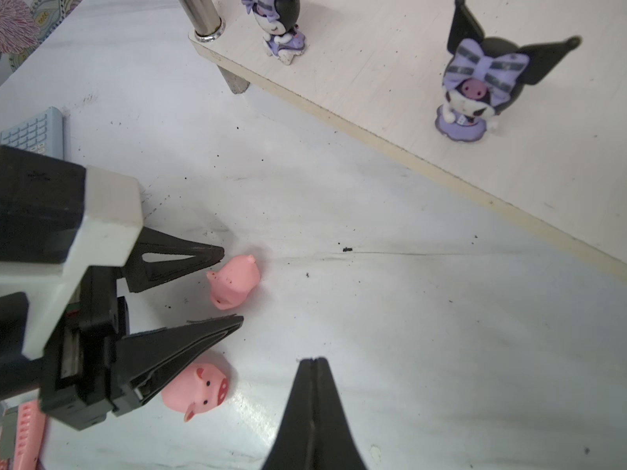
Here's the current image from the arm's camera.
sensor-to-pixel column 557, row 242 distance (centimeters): 15.4
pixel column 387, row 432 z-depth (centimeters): 19.0
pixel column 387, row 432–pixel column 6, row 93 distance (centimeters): 63.4
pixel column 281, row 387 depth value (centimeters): 21.0
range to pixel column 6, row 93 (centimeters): 37.7
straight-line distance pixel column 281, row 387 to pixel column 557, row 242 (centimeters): 20.5
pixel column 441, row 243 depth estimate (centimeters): 21.7
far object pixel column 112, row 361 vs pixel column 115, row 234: pixel column 112, row 361
